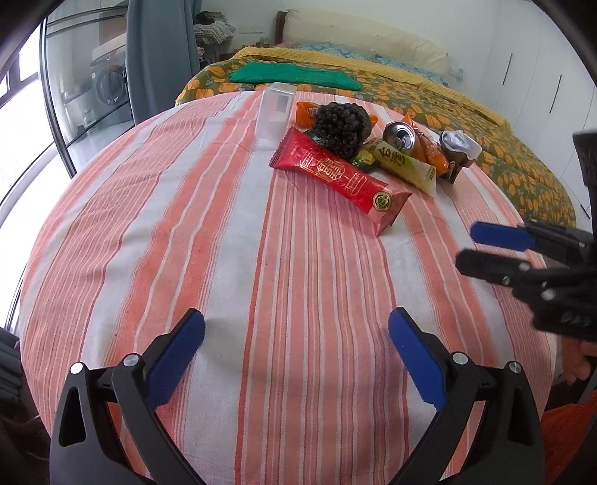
* **the surface at <271, 244> z-depth:** 147 millimetres
* **the surface at <263, 54> to the surface at <271, 244> dist:** 1101 millimetres
* **distance from camera to the surface at <290, 399>:** 90 millimetres
* **camera depth of the surface at <325, 53>:** 833 millimetres
* **the surface at <263, 54> depth:** 761 millimetres
* **the surface at <416, 185> observed depth:** 206 millimetres
